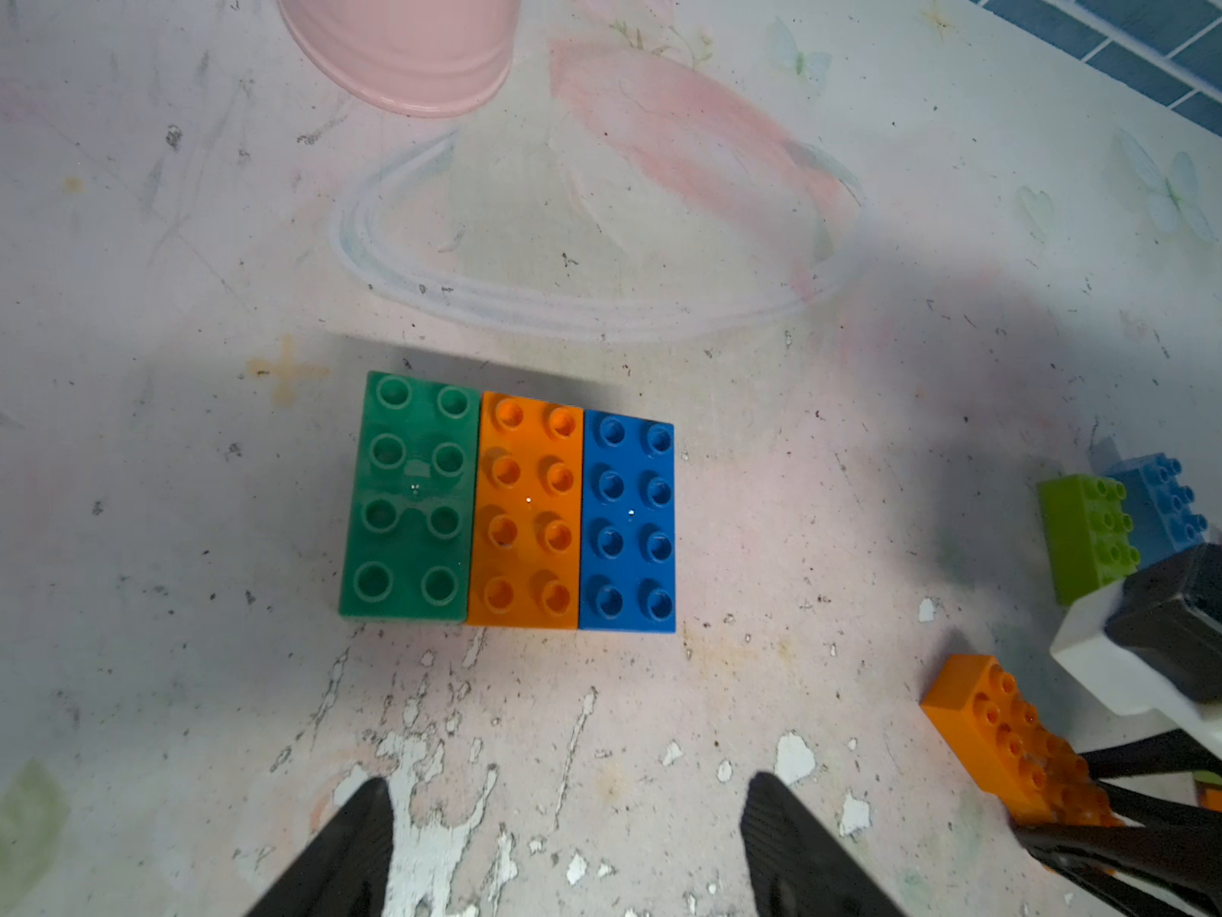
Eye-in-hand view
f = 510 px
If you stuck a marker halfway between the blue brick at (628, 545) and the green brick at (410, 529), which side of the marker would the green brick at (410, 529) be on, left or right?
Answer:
left
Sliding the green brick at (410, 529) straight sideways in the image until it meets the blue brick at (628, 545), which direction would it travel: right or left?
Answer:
right
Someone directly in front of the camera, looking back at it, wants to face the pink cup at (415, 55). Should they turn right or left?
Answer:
right
